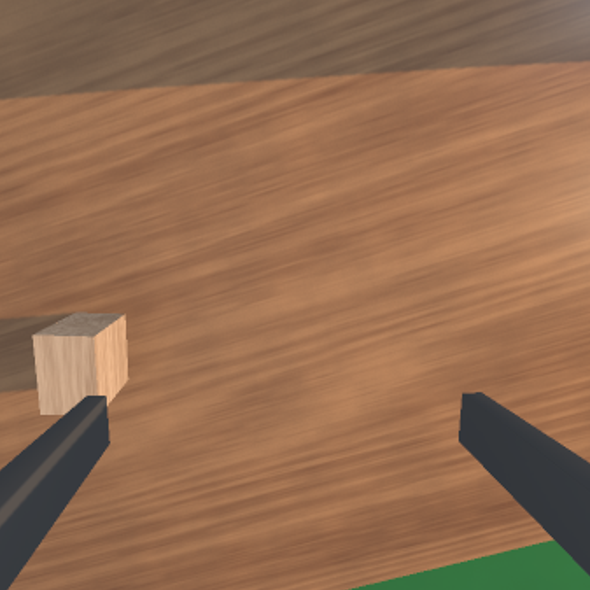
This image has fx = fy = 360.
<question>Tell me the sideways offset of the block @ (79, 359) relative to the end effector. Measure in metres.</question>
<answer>left 0.097 m</answer>
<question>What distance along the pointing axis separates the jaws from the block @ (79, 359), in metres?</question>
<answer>0.085 m</answer>
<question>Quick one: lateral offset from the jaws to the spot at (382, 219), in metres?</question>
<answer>right 0.066 m</answer>
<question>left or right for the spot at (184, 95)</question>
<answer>left</answer>
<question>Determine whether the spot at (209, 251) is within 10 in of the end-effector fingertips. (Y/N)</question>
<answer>Y</answer>
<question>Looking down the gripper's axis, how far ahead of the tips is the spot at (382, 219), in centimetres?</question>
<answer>12.4 cm</answer>
